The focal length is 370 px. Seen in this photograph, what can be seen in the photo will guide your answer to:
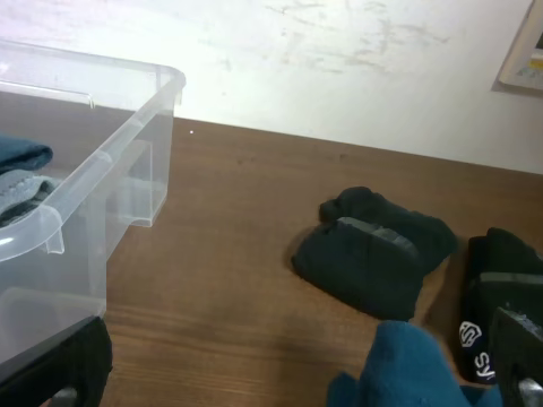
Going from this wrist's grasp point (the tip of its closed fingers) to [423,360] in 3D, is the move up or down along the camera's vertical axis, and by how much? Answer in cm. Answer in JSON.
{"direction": "down", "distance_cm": 3.6}

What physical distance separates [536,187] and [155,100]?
622 millimetres

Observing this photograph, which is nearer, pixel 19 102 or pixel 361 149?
pixel 19 102

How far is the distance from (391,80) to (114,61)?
403mm

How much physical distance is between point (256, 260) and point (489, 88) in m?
0.480

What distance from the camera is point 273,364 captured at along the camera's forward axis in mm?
265

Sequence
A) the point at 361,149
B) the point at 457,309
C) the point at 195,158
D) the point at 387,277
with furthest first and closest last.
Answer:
the point at 361,149
the point at 195,158
the point at 457,309
the point at 387,277

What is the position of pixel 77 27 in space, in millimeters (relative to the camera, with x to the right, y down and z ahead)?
(-284, -258, 543)

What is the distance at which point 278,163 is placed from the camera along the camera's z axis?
0.529 m

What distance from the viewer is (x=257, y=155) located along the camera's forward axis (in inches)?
21.21

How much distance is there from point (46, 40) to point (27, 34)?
0.088 ft

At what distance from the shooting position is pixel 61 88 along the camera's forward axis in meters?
0.373

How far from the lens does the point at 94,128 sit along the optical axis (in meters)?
0.394

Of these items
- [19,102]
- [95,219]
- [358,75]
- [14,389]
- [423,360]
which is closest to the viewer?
[14,389]

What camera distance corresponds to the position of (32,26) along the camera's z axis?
1.788 feet

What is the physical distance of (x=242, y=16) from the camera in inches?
20.66

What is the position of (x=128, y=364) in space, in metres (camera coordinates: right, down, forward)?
(-0.097, 0.109, 0.251)

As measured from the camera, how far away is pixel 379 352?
170 millimetres

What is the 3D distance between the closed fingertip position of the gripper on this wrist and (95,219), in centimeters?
17.9

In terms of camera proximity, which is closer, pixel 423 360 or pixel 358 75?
pixel 423 360

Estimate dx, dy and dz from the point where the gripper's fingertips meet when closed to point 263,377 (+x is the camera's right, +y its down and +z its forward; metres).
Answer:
(-0.009, 0.087, 0.162)

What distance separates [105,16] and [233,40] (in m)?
0.186

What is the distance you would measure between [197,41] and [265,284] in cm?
39.5

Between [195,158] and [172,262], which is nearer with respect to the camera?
[172,262]

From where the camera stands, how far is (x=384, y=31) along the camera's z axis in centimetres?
52.7

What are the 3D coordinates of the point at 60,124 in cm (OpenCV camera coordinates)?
(-22.2, -8.3, 39.2)

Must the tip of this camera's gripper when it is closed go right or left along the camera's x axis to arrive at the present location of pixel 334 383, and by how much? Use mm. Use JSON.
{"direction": "right", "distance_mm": 39}
